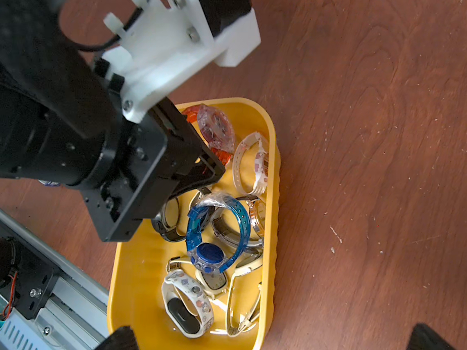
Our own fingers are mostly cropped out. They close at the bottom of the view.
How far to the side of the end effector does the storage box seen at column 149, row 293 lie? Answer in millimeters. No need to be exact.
Left 136 mm
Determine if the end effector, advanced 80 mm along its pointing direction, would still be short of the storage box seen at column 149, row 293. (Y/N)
Y
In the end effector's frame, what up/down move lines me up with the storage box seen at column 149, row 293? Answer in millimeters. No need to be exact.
Down 141 mm
